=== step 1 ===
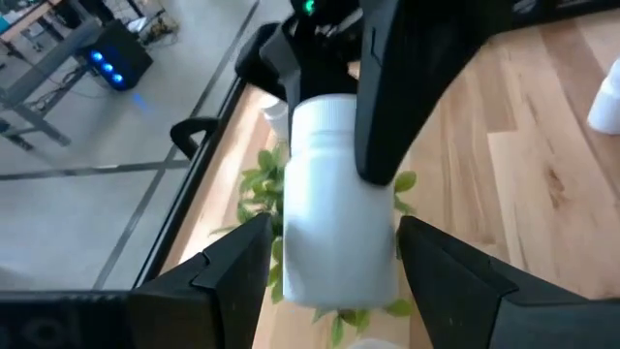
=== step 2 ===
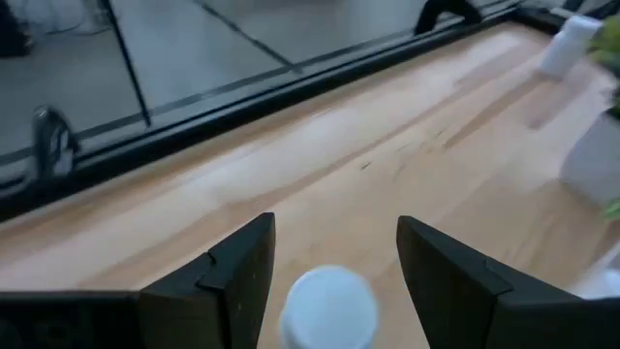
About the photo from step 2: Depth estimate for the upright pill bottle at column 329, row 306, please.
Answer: 12cm, roughly.
